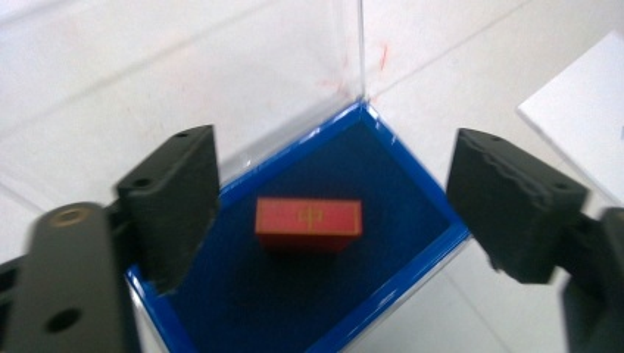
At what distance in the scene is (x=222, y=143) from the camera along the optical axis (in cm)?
16.6

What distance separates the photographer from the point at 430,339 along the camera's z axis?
0.141 meters

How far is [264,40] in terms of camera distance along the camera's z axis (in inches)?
7.51

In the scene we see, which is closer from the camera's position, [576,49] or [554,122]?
[554,122]

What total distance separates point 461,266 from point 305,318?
0.080m

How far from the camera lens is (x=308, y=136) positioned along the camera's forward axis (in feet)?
0.497

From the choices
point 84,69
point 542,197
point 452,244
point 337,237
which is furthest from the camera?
point 84,69

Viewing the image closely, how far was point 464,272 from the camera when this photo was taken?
0.152 m

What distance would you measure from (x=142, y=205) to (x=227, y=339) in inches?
3.09

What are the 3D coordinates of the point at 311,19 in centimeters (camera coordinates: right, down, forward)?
(-0.1, -9.8, 19.9)

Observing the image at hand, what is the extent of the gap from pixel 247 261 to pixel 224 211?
24 millimetres

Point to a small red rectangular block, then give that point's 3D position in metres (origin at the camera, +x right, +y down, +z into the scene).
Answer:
(309,222), at (-0.001, 0.015, 0.101)

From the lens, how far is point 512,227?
0.241 ft

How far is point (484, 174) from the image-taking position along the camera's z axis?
84 mm

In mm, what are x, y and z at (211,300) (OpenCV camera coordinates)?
(-40, 50, 127)

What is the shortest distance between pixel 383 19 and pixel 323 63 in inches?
2.13

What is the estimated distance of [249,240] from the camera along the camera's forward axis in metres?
0.136

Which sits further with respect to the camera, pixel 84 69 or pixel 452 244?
pixel 84 69
